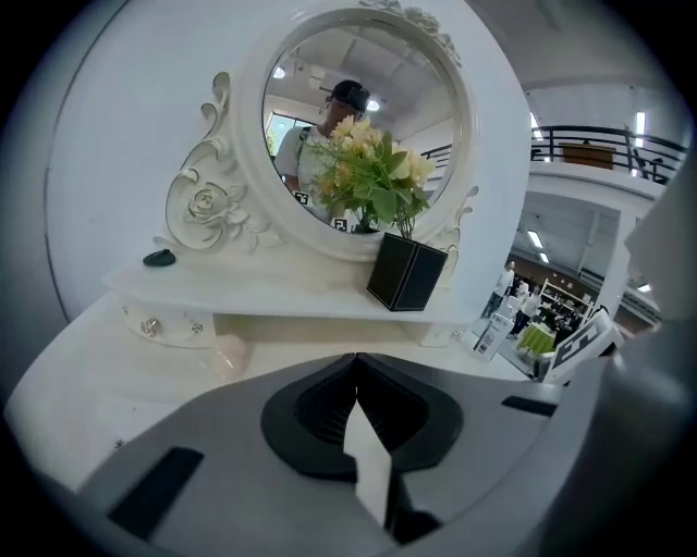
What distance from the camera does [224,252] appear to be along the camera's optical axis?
24.0cm

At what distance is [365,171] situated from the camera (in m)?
0.181

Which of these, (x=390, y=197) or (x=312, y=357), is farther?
(x=312, y=357)

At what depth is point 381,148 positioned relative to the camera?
0.169 metres

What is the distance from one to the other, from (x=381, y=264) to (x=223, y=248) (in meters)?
0.279

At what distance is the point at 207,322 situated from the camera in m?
0.167

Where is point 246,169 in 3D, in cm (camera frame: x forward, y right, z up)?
(19.7, -15.6, 16.1)

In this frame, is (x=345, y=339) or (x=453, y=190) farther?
(x=453, y=190)

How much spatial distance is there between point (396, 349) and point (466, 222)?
1.297 ft

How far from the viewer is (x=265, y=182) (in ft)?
0.701

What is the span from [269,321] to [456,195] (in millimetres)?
502

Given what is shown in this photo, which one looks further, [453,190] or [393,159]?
[453,190]

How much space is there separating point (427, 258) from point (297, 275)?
0.226 meters

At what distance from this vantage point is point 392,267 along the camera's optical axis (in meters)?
0.268

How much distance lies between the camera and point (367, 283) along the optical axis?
343mm

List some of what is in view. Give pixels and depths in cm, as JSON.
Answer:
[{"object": "shelf", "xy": [272, 297], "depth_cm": 20.7}]

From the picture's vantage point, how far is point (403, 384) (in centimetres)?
6.2

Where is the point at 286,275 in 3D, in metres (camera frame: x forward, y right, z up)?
(0.287, -0.115, 0.000)
